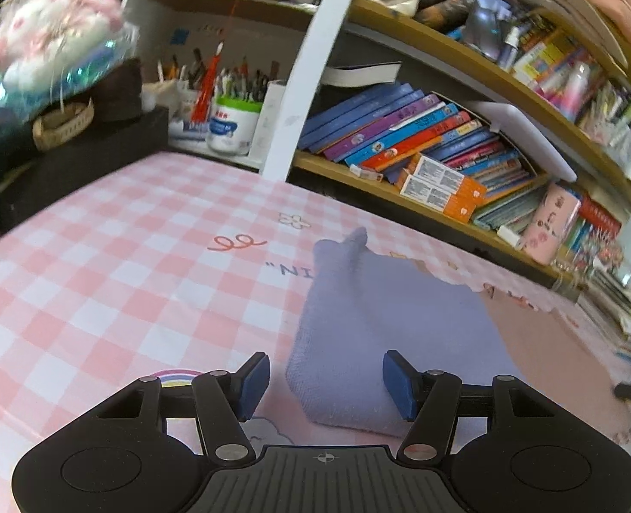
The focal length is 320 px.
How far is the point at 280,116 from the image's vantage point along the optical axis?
0.462m

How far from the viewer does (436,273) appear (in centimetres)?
40.2

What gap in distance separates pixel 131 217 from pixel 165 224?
3.7 centimetres

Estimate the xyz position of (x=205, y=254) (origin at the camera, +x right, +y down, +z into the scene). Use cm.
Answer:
(-9.5, -0.3, 26.8)

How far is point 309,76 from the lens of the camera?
0.430m

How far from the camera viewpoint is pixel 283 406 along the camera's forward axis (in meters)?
0.165

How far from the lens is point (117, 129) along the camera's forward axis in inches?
14.12

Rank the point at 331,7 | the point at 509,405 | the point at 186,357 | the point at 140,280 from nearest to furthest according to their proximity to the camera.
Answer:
the point at 509,405, the point at 186,357, the point at 140,280, the point at 331,7

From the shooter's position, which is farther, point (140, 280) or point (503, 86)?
point (503, 86)

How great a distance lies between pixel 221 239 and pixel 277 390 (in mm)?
170

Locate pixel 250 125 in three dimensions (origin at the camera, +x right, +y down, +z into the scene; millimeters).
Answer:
(-116, -235, 535)

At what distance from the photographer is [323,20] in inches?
15.18

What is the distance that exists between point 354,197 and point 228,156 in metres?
0.244

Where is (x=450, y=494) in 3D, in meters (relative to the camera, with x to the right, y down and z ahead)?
(0.024, 0.043, 0.043)

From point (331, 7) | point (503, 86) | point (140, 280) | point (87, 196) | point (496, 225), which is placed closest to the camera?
point (140, 280)

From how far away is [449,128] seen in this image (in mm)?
536

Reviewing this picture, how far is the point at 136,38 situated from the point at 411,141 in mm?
515

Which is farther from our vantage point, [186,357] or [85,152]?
[85,152]

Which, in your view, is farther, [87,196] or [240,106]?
[240,106]

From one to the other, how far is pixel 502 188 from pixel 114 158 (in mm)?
684

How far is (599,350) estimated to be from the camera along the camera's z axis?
15.83 inches

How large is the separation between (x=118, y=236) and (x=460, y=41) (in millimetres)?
578

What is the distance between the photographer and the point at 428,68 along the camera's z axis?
544 millimetres
